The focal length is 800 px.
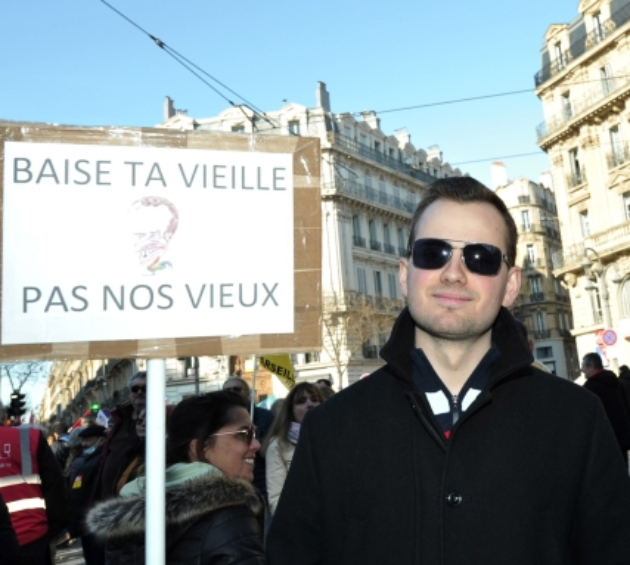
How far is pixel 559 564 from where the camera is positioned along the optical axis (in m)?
1.71

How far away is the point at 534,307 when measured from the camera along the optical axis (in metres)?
60.0

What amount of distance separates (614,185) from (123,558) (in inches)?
1349

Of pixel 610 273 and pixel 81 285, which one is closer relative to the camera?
pixel 81 285

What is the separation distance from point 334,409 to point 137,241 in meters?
1.08

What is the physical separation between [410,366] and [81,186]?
53.1 inches

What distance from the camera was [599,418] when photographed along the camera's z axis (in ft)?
6.04

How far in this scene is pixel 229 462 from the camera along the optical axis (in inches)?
124

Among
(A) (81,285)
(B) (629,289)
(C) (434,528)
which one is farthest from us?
(B) (629,289)

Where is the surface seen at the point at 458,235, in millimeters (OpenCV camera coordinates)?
(355, -118, 1981)

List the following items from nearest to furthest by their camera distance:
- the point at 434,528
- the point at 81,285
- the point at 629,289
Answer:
the point at 434,528 → the point at 81,285 → the point at 629,289

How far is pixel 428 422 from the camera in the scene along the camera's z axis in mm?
1805

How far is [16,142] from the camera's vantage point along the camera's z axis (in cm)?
261

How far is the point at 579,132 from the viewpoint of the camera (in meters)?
35.6

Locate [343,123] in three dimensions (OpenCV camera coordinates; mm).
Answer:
(1752, -9975, 49538)

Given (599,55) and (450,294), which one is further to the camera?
(599,55)

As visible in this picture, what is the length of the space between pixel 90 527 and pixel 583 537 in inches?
67.0

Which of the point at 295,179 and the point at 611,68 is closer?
the point at 295,179

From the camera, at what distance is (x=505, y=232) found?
2.02 metres

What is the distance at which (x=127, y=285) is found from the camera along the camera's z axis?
267 cm

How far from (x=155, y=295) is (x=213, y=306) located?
20 centimetres

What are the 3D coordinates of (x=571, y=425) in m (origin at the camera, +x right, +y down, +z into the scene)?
(0.57, 0.32, 1.80)

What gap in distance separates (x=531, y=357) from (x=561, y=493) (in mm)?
295
